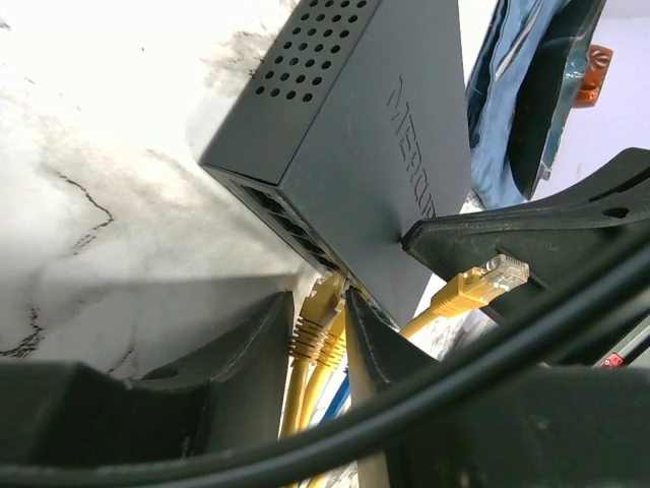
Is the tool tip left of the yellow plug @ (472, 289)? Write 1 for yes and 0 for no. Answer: 1
